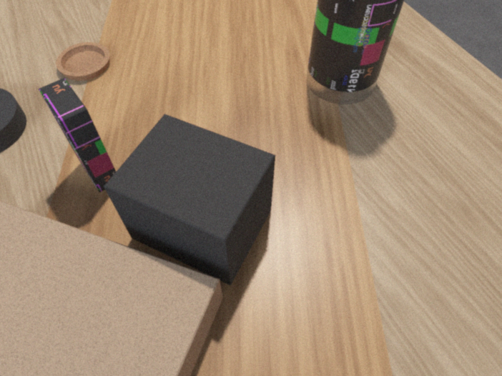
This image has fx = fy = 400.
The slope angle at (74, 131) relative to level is 90°.
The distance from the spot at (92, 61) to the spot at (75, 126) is 17 cm.
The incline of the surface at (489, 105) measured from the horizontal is 0°.
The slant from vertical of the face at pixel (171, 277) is 90°.
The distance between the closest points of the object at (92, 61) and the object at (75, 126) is 9 cm.
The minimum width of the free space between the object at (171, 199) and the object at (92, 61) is 15 cm.
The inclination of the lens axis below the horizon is 56°.
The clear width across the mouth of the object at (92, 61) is 4 cm.
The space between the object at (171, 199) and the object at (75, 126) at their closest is 4 cm.
